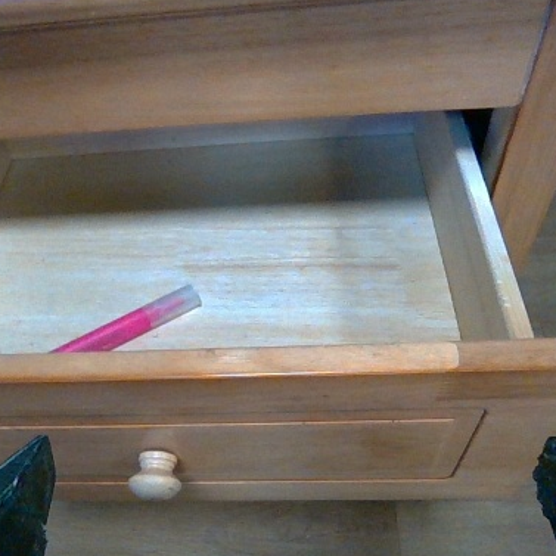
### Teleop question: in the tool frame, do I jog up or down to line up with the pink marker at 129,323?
Down

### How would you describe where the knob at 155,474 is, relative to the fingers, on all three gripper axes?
Left: 4.5 cm / down: 12.6 cm / forward: 12.2 cm

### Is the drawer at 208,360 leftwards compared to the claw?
Yes

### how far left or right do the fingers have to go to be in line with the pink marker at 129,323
Left: 7.5 cm

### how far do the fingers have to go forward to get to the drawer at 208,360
11.0 cm

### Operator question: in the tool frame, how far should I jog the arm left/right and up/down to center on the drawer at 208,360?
Left: 1.9 cm / down: 5.6 cm

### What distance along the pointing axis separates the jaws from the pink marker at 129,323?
23.7 cm

